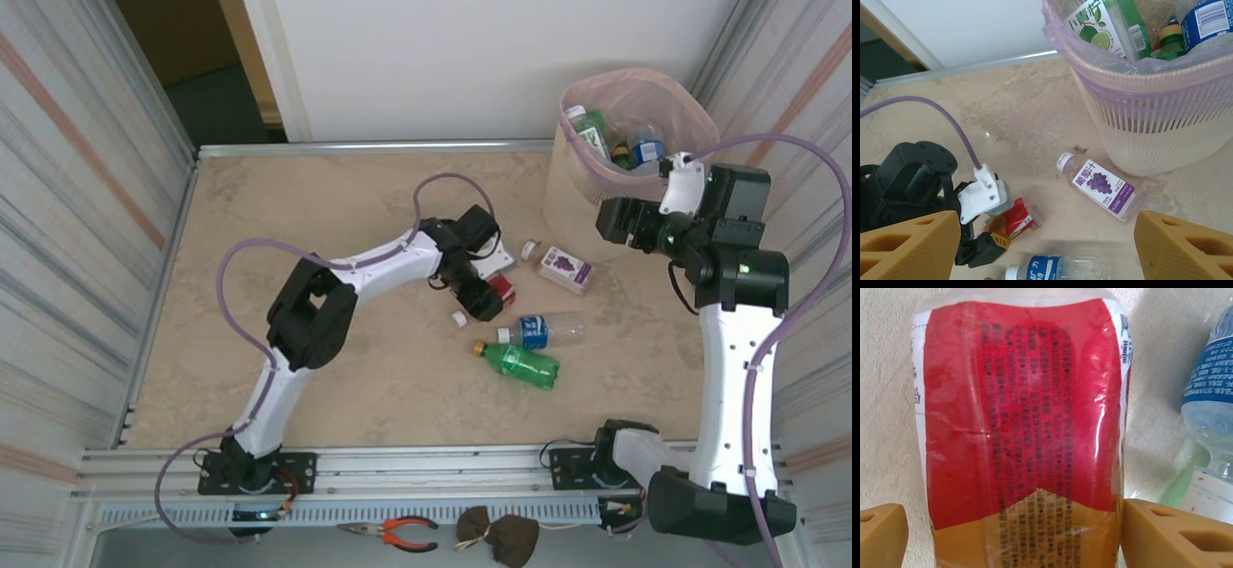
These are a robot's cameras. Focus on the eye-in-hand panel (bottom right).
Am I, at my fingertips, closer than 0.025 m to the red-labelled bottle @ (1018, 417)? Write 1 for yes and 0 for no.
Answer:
0
